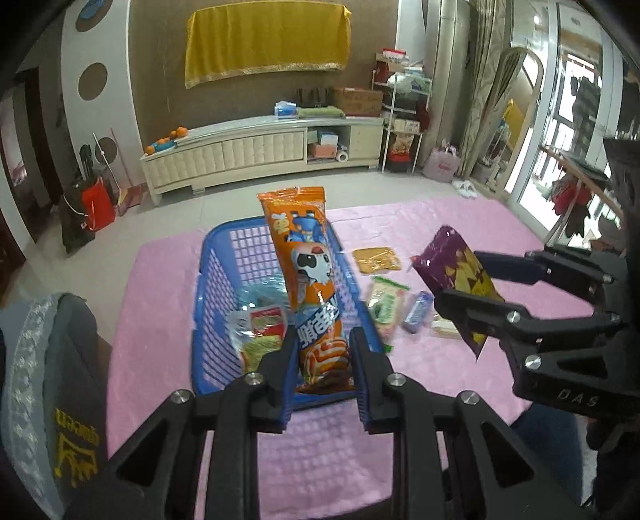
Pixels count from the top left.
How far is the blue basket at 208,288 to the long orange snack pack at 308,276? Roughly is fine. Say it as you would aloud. two hundred fifteen millimetres
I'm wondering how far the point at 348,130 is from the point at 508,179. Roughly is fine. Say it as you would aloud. one thousand three hundred forty-seven millimetres
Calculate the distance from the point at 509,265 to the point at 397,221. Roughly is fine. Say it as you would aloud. four hundred fifty-six millimetres
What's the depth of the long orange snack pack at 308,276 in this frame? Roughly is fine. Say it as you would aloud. one hundred one millimetres
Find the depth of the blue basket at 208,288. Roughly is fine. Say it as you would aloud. two hundred seventy millimetres
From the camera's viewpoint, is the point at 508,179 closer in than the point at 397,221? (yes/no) no
